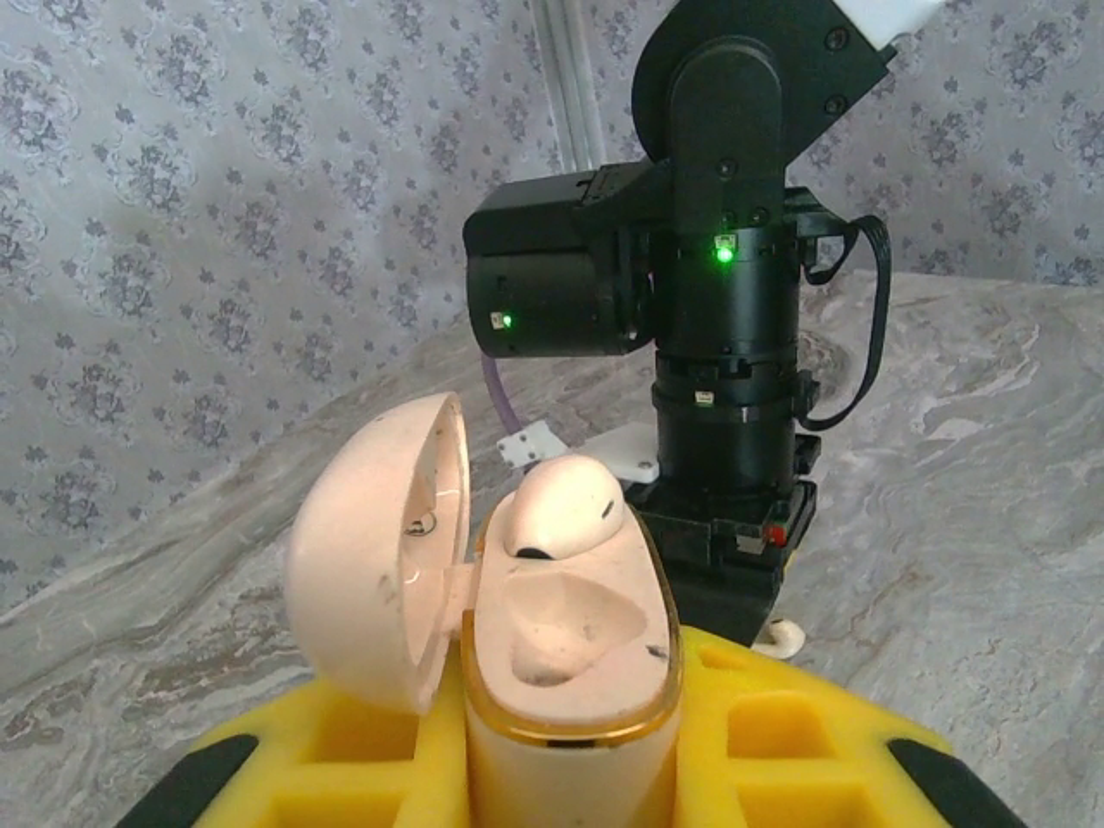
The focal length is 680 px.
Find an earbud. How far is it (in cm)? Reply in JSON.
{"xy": [570, 501], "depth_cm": 8.5}
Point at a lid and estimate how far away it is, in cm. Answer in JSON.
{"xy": [382, 525], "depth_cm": 6.3}
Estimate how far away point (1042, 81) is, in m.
0.553
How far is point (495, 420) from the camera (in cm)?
55.7
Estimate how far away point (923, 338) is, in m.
0.526
